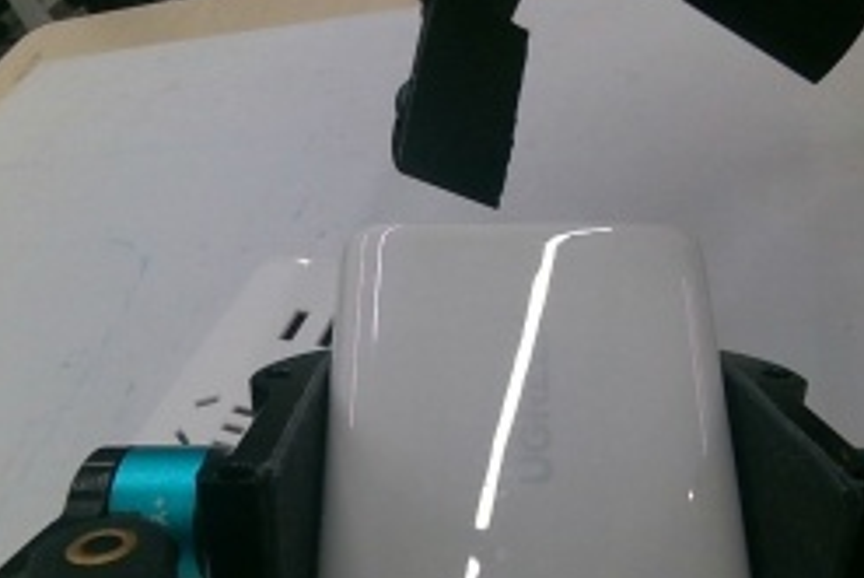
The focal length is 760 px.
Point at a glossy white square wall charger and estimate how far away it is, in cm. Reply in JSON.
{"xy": [529, 516], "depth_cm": 8.8}
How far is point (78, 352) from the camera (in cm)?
30.8
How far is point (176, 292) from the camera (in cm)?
31.7
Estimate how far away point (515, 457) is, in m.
0.09
